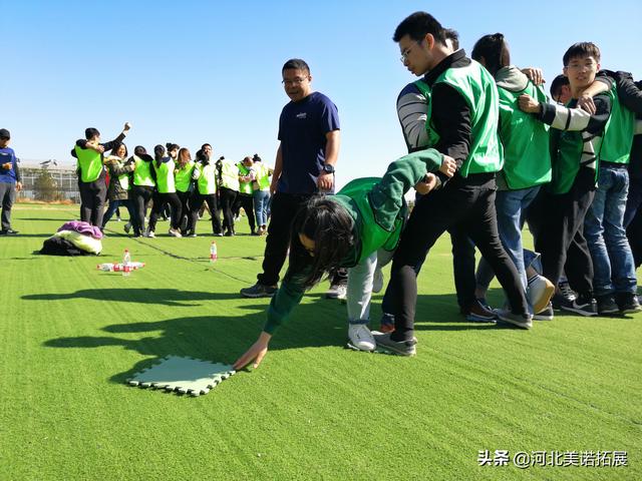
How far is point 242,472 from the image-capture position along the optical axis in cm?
163

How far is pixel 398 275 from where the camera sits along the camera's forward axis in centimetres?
295

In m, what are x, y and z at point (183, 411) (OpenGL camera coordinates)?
(-0.58, -0.72, -2.07)

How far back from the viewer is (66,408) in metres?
2.07

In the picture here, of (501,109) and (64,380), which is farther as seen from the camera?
(501,109)

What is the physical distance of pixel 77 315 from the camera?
3.65 metres

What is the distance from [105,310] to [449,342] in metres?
2.61

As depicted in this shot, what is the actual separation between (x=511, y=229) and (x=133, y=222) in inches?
356

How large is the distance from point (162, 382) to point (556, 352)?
7.36ft

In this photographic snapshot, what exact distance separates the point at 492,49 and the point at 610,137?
1.26 meters

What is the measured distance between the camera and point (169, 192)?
10.8 metres

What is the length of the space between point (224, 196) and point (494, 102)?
9.29 m

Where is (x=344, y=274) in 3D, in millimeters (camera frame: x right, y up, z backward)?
(222, -317, -4633)

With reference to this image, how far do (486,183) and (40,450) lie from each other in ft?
8.77

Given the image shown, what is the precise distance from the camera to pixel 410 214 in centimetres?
313

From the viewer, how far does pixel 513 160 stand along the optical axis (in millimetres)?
3582

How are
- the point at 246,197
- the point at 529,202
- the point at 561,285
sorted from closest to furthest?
the point at 529,202, the point at 561,285, the point at 246,197

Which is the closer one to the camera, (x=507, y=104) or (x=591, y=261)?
(x=507, y=104)

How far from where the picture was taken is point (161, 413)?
2047 millimetres

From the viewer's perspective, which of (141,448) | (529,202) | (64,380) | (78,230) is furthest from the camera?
(78,230)

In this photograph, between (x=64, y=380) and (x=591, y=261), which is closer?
(x=64, y=380)

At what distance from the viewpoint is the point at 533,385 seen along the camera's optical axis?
2.40 meters

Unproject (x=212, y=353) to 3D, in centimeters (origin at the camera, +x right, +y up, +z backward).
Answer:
(-63, -66, -286)
